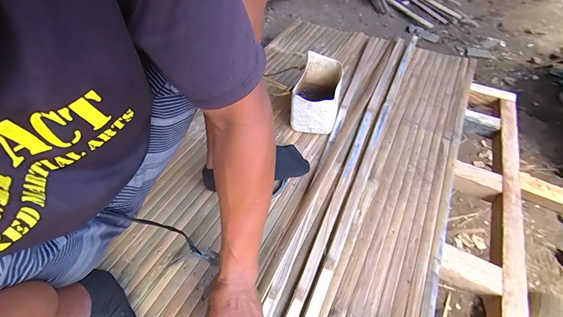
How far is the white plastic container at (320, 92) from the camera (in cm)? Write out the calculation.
Edge pixels: (320, 54), (308, 133)
True size ≈ 20.7 cm
Size in pixels = sqrt((320 - 308)^2 + (133 - 54)^2) = 80 px
Focal length ≈ 280 px
Depth = focal length * true size / size in pixels = 280 * 20.7 / 80 = 72.5 cm
